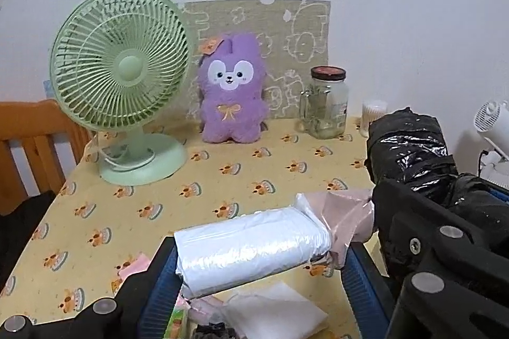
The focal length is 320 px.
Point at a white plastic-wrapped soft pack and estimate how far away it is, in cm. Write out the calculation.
Location: (224, 254)
Opposite edges: (244, 216), (260, 278)
Size in pixels = sqrt((260 - 244)^2 + (278 - 216)^2) = 64 px
Physical size: about 2.2 cm
Depth = focal length * physical size / size in pixels = 320 * 2.2 / 64 = 11.0 cm
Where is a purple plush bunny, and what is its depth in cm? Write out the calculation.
Location: (232, 110)
Opposite edges: (229, 36), (236, 141)
Size in pixels = sqrt((236 - 229)^2 + (141 - 36)^2) = 105 px
Physical size: about 21.9 cm
Depth = focal length * physical size / size in pixels = 320 * 21.9 / 105 = 66.7 cm
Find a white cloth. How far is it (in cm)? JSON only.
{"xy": [273, 316], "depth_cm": 26.4}
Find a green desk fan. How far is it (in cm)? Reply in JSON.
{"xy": [119, 55], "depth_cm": 37.9}
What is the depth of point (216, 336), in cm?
23.7
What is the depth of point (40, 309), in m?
0.288
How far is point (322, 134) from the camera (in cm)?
66.5
